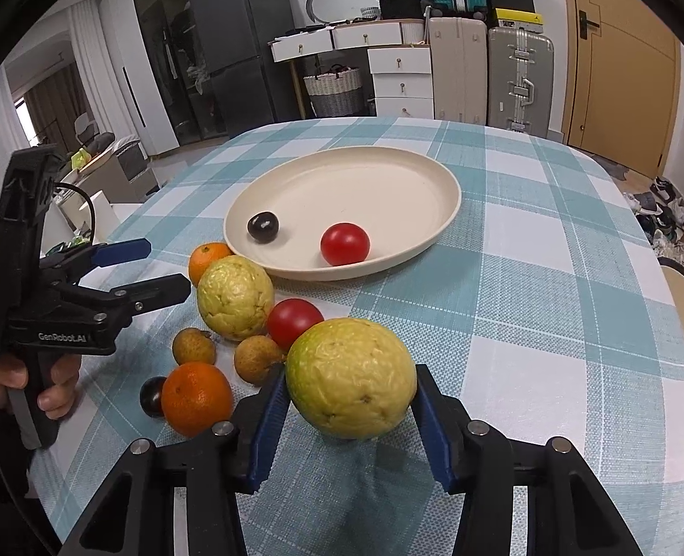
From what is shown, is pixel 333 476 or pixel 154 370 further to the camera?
pixel 154 370

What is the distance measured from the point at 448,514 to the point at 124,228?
53.4cm

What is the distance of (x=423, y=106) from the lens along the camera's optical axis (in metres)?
1.56

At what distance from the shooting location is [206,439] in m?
0.07

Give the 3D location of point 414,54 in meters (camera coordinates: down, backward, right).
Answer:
(-1.328, -1.306, 0.411)

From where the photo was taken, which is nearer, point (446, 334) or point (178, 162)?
point (446, 334)

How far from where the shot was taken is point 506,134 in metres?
0.41

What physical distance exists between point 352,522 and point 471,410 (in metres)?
0.08

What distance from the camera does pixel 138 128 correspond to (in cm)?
260.8

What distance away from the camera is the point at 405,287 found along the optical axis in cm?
19.8

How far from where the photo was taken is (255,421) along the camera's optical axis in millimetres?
76

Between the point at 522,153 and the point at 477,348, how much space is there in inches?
13.67

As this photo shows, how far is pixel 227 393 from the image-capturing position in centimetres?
14.0

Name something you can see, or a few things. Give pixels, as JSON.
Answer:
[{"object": "plate", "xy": [436, 228]}]

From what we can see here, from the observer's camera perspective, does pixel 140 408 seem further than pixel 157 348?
No

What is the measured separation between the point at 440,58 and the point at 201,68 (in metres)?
1.98

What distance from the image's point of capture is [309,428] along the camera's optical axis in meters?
0.14

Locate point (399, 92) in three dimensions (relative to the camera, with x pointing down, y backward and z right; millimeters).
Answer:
(-1176, -1551, 351)
